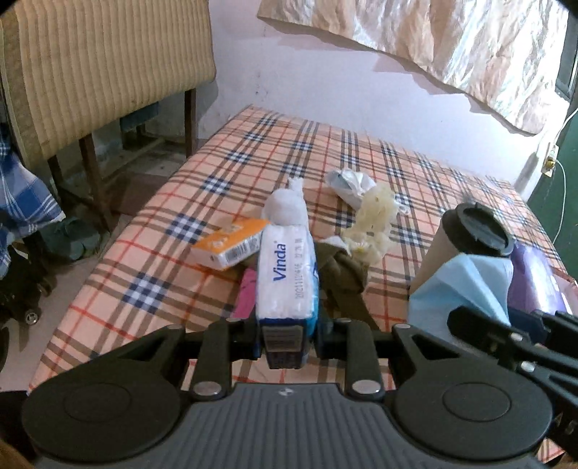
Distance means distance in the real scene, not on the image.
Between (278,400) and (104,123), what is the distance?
30.76 inches

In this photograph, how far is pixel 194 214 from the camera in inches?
12.99

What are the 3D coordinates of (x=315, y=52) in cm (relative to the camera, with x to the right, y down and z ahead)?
(10.3, -76.2, 85.8)

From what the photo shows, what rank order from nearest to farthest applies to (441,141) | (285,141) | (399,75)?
(285,141)
(399,75)
(441,141)

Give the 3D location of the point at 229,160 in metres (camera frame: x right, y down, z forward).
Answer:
(-0.101, -0.149, 0.440)

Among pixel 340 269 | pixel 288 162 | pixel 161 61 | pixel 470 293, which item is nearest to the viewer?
pixel 470 293

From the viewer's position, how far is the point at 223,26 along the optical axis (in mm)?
824

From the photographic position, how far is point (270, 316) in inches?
3.80

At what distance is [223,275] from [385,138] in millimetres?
1026

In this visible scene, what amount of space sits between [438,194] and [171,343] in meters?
0.558

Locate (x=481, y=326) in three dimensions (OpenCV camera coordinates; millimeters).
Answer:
(106, 44, 117)

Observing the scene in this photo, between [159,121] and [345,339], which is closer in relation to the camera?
[345,339]

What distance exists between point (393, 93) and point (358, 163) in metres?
0.651

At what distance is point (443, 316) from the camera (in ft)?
0.498

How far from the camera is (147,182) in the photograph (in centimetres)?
105.4

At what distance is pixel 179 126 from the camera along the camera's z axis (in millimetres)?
1138

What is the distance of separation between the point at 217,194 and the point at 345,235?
0.186 metres

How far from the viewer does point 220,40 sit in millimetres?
870

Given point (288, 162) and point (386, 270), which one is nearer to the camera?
point (386, 270)

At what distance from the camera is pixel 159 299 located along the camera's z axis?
24.0 cm

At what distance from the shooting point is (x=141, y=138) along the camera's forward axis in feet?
3.822

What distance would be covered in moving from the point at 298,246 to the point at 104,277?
0.235m

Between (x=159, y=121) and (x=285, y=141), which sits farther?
(x=159, y=121)
